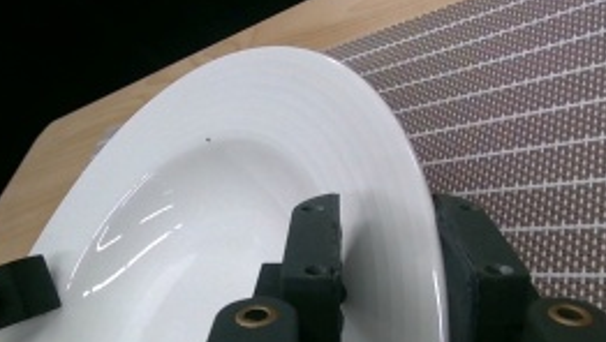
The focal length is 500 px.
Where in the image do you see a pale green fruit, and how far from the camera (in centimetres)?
I'd need a view that shows the pale green fruit, and this one doesn't.
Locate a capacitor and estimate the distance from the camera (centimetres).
I don't see the capacitor anywhere in the frame.
